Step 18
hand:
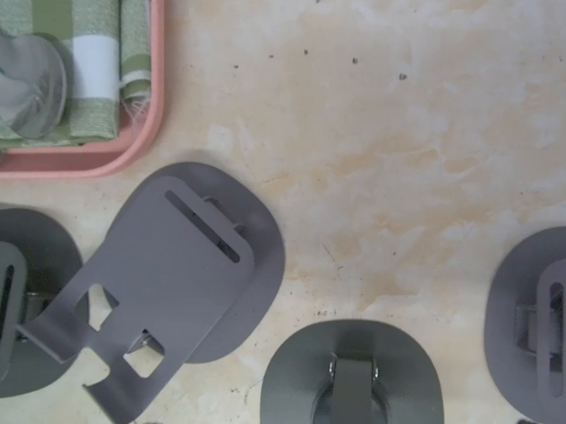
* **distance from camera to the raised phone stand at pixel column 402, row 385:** 5.9 inches
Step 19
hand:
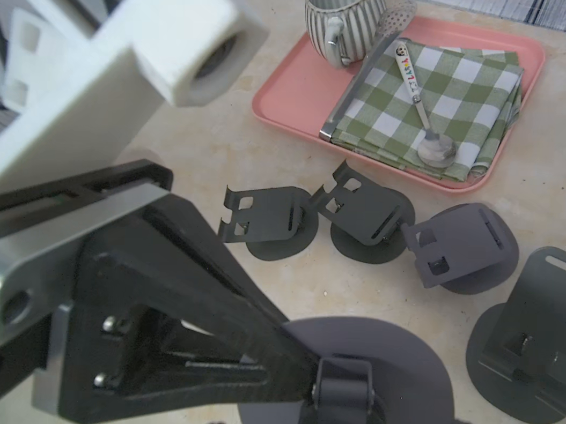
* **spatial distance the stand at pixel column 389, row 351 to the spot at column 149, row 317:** 3.1 inches
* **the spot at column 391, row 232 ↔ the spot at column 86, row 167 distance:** 10.1 inches
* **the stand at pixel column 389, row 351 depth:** 4.7 inches
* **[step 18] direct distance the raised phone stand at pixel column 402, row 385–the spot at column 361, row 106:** 4.7 inches
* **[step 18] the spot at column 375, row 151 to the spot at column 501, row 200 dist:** 2.4 inches
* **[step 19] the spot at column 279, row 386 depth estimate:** 4.8 inches
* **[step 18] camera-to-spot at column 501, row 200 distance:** 5.8 inches
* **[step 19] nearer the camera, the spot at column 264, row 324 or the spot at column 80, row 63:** The spot at column 80, row 63
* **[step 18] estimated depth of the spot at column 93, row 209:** 7.4 inches
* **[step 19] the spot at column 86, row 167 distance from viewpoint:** 5.0 inches
